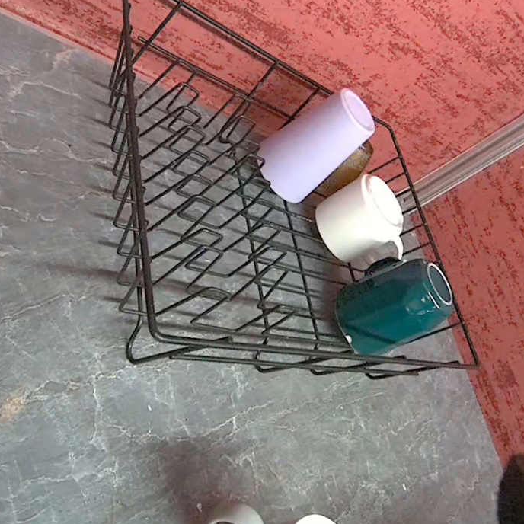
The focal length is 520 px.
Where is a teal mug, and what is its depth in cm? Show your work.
Location: (395, 304)
Edges: (339, 326), (446, 278)
Apparent size = √((446 - 339)² + (326 - 278)²) = 117 px
True size ≈ 12.9 cm
Depth = focal length × true size / apparent size = 520 × 12.9 / 117 = 57.3 cm
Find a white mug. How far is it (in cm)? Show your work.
Location: (359, 218)
Edges: (316, 220), (402, 215)
Apparent size = √((402 - 316)² + (220 - 215)²) = 86 px
True size ≈ 10.7 cm
Depth = focal length × true size / apparent size = 520 × 10.7 / 86 = 64.7 cm
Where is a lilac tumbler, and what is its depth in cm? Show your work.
Location: (319, 138)
Edges: (269, 182), (360, 99)
Apparent size = √((360 - 269)² + (182 - 99)²) = 123 px
True size ≈ 14.3 cm
Depth = focal length × true size / apparent size = 520 × 14.3 / 123 = 60.5 cm
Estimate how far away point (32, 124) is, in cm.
46.7
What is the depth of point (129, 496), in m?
0.369
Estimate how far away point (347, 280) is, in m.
0.697
